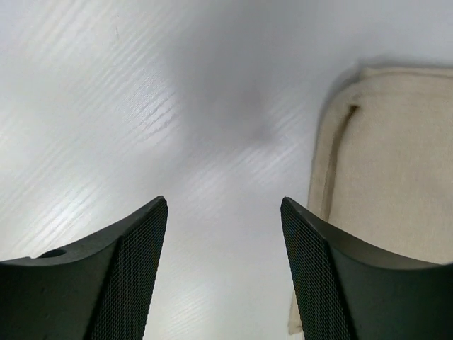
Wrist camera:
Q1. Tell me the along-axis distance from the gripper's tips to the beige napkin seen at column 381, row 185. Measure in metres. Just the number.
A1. 0.036

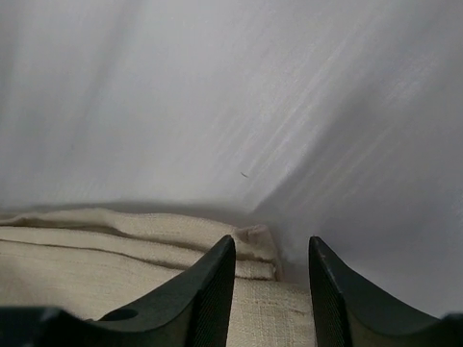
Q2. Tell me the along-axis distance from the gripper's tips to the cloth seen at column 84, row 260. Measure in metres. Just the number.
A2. 0.020

